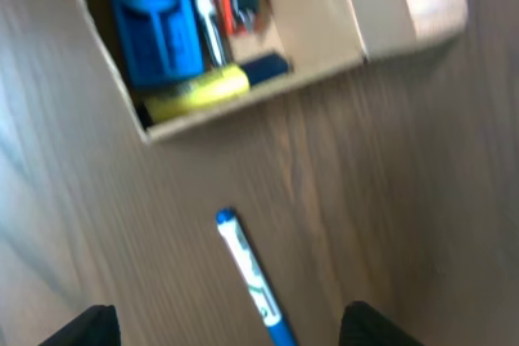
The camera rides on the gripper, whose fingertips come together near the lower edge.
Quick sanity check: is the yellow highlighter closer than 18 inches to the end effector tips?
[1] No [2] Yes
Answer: [2] Yes
